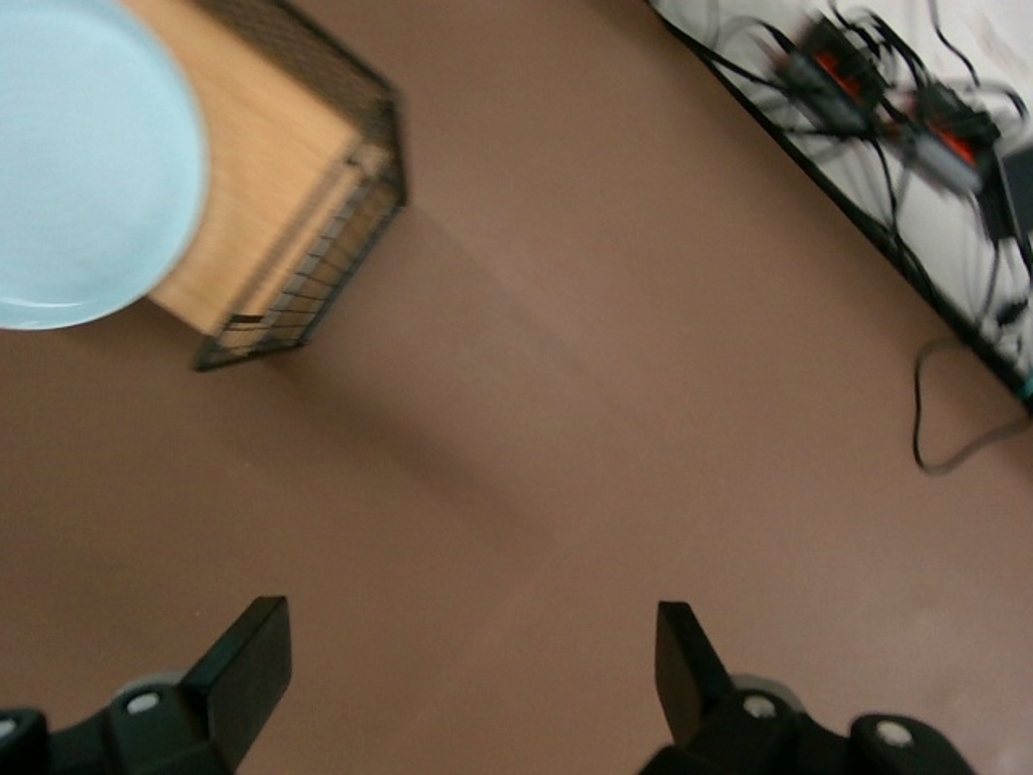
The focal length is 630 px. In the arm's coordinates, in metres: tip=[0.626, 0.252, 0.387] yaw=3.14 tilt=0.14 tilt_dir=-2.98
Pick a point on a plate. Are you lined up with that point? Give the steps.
Plate: pixel (102, 125)
Going straight down, the gripper lands at: (440, 418)
Error right in the image: about -0.182 m
Error up in the image: about 0.189 m
Image right, in the arm's axes = (cos(yaw), sin(yaw)) = (cos(3.14), sin(3.14)) = (-1.000, 0.002)
Image up, in the arm's axes = (-sin(yaw), cos(yaw)) = (-0.002, -1.000)
Move = error right * image right + error up * image up = -0.182 * (-1.000, 0.002) + 0.189 * (-0.002, -1.000) = (0.182, -0.189) m
New position = tip + move = (0.626, 0.252) + (0.182, -0.189) = (0.808, 0.063) m
Length of the move = sqrt(0.182^2 + (-0.189)^2) = 0.262 m
Lined up (within 0.02 m)? 0.262 >= 0.02, so no
